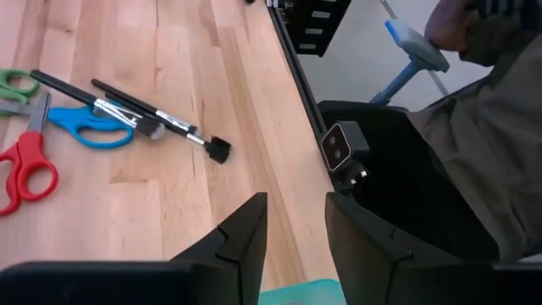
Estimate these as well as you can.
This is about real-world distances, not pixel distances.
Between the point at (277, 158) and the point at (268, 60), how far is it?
16.9 cm.
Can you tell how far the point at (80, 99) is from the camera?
27.4 cm.
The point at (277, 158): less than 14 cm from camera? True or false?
False.
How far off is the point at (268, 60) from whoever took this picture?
40.5 cm.
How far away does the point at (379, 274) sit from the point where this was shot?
6.5 cm.
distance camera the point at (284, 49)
42.8 cm.
